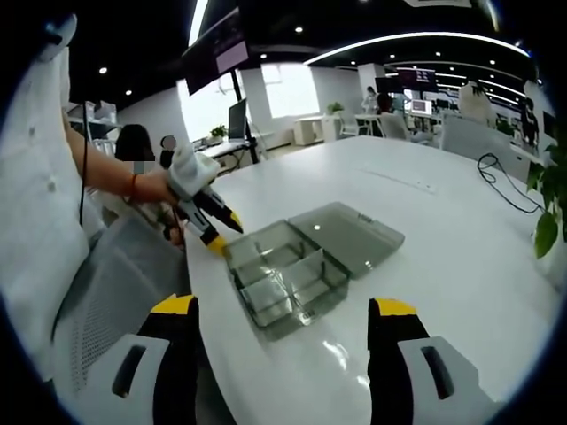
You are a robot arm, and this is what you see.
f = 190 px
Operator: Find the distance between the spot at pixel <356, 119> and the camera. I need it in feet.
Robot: 10 ft
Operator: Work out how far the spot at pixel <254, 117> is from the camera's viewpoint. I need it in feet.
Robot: 15 ft
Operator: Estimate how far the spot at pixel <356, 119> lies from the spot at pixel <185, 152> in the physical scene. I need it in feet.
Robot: 12 ft
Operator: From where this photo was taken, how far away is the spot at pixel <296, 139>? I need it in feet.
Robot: 16 ft
